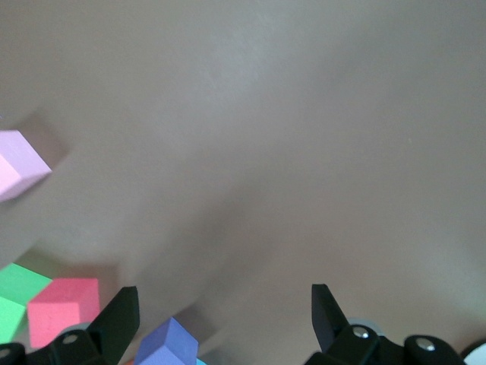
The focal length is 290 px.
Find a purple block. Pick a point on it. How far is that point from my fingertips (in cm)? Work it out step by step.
Where the fingertips would meet: at (225, 290), depth ≈ 16.4 cm
Purple block: at (169, 345), depth ≈ 38.3 cm
Forward = object depth − fingertip depth = 38.3 − 16.4 = 21.9 cm
Right of the fingertips ≈ -8.8 cm
Down from the fingertips ≈ 15.2 cm
Straight-line distance = √(forward² + right² + down²) = √(21.9² + (-8.8)² + 15.2²) = 28.1 cm
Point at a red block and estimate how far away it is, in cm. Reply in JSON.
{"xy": [68, 302], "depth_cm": 36.0}
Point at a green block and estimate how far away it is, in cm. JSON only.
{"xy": [20, 284], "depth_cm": 37.8}
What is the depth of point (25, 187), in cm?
36.9
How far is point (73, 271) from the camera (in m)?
0.409
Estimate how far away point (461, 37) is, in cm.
38.4
